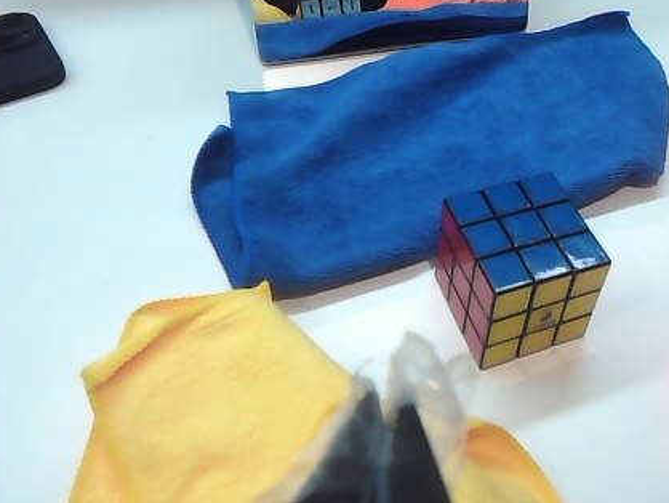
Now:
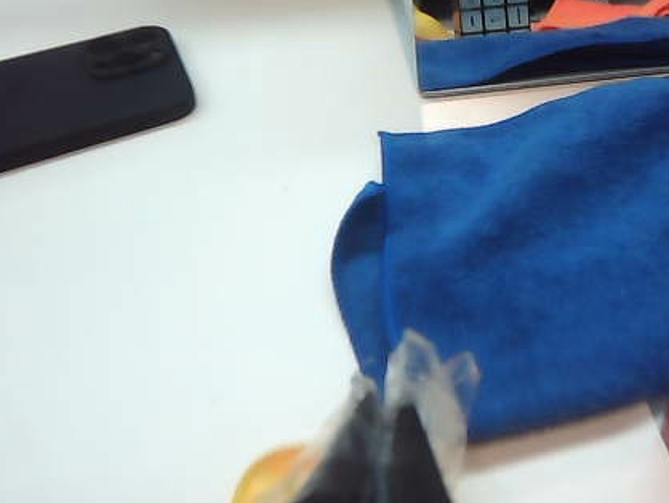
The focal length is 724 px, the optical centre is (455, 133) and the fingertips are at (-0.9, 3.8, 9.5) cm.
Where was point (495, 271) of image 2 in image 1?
[319, 182]
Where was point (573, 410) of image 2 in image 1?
[373, 263]
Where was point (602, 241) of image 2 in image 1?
[400, 159]
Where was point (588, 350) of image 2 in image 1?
[385, 227]
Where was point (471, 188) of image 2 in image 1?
[302, 128]
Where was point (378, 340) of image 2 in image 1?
[231, 234]
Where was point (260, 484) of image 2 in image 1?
[145, 316]
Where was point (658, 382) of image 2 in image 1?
[433, 242]
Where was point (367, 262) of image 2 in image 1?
[221, 184]
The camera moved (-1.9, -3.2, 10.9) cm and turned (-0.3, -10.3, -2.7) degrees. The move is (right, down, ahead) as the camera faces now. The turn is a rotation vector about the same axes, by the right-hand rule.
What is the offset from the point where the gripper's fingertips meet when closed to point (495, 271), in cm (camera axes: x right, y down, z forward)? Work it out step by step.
Match in image 1: (319, 182)
Lens distortion: small
With the camera's turn undone = (319, 182) rotated by (0.3, 10.3, 2.7) degrees = (449, 174)
Shift in y = 174 − 271 = -97 px
Pixels from centre = 174 − 133 = 41 px
Depth = (focal length × move down − pixels from centre × move ahead) / shift = (724 × (-3.2) − 41 × 10.9) / (-97) = (-2316.8 − 446.9) / (-97) = -2763.7 / (-97) = 28.5 cm
Right of the camera = (x − centre x) × depth / focal length = (495 − 455) × 28.5 / 724 = 1.6 cm
Down from the camera = (y − centre y) × depth / focal length = (271 − 133) × 28.5 / 724 = 5.4 cm
Offset = (right, down, depth) − fingertips = (1.6, 5.4, 28.5) − (-0.9, 3.8, 9.5) = (2.5, 1.6, 19.0) cm
Would the fingertips close on that exact spot? no
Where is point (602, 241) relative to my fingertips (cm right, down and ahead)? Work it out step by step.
Match in image 1: (400, 159)
Lens distortion: small
With the camera's turn undone = (400, 159) rotated by (0.3, 10.3, 2.7) degrees = (529, 156)
Shift in y = 156 − 241 = -85 px
Pixels from centre = 156 − 133 = 23 px
Depth = (focal length × move down − pixels from centre × move ahead) / shift = (724 × (-3.2) − 23 × 10.9) / (-85) = (-2316.8 − 250.7) / (-85) = -2567.5 / (-85) = 30.2 cm
Right of the camera = (x − centre x) × depth / focal length = (602 − 455) × 30.2 / 724 = 6.1 cm
Down from the camera = (y − centre y) × depth / focal length = (241 − 133) × 30.2 / 724 = 4.5 cm
Offset = (right, down, depth) − fingertips = (6.1, 4.5, 30.2) − (-0.9, 3.8, 9.5) = (7.0, 0.7, 20.7) cm
Would the fingertips close on that exact spot? no
